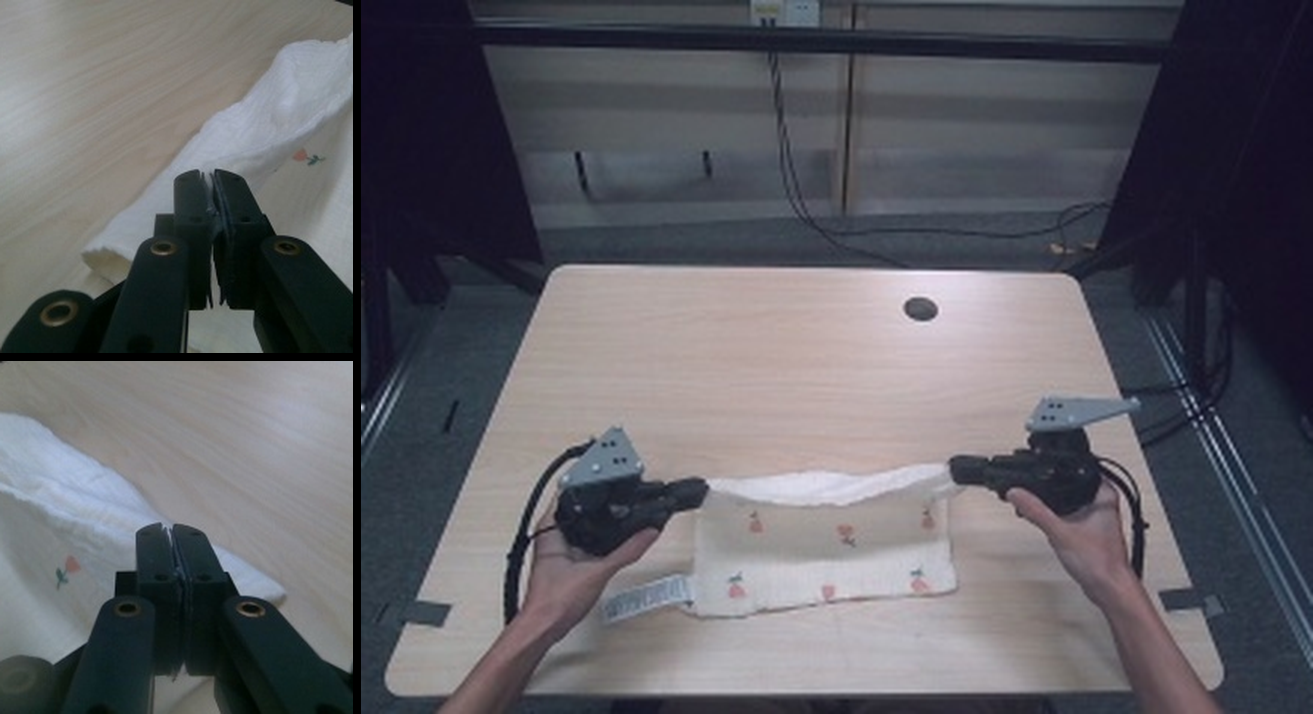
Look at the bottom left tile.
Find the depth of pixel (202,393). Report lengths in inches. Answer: 13.7
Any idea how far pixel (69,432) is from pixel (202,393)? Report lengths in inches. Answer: 5.5
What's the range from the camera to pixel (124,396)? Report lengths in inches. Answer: 14.5
